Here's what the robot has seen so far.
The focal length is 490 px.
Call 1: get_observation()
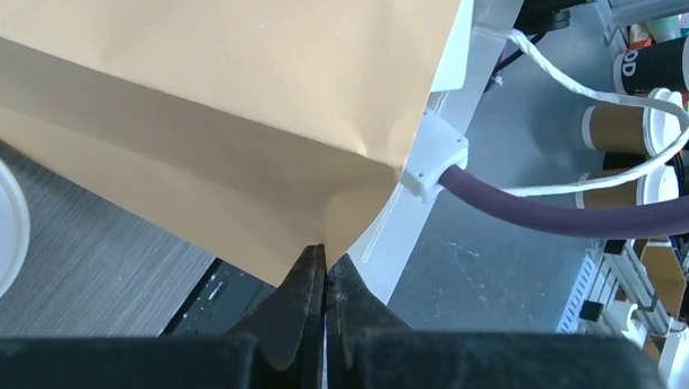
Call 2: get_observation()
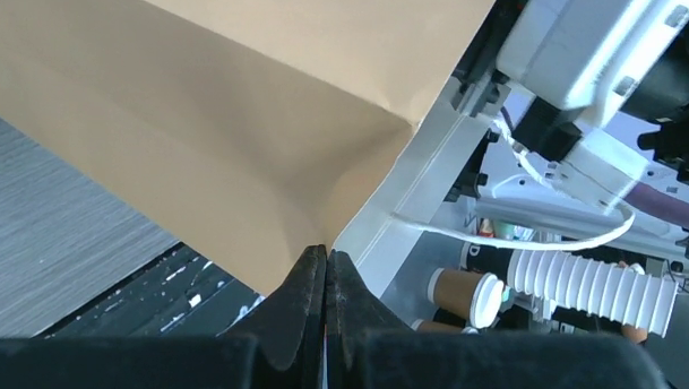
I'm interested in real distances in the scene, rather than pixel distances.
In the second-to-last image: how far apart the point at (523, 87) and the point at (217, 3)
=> 21.9 inches
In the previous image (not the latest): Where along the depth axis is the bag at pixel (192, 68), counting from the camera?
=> 4.5 inches
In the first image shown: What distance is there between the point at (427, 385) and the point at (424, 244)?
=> 18.6 inches
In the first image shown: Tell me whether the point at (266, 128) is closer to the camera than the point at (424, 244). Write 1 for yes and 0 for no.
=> 1
